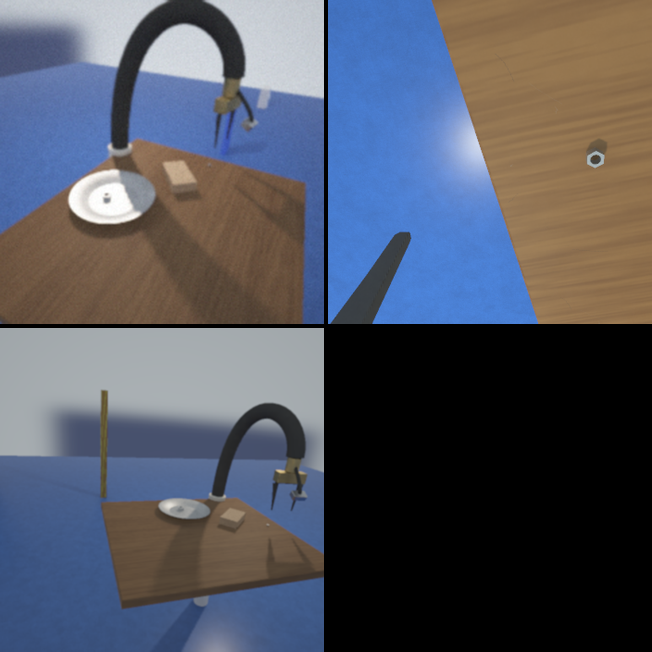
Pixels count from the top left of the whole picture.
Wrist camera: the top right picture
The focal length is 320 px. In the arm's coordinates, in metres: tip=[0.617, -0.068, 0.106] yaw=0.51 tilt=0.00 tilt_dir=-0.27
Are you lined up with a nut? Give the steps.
Nut: at (597, 161)
Where the gripper would land: (530, 137)
Gap right in the picture ≈ 0.038 m
Gap up in the picture ≈ -0.016 m
Picture right, in the arm's axes = (cos(yaw), sin(yaw)) = (cos(0.51), sin(0.51)) = (0.873, 0.488)
Picture up, in the arm's axes = (-sin(yaw), cos(yaw)) = (-0.488, 0.873)
Move = gap right · picture right + gap up · picture up = 0.038 · (0.873, 0.488) + (-0.016) · (-0.488, 0.873) = (0.041, 0.005) m
Goal = tip + move = (0.617, -0.068) + (0.041, 0.005) = (0.658, -0.063) m
Length of the move = √(0.041² + 0.005²) = 0.041 m
Lined up (within 0.02 m)? 0.041 ≥ 0.02, so no
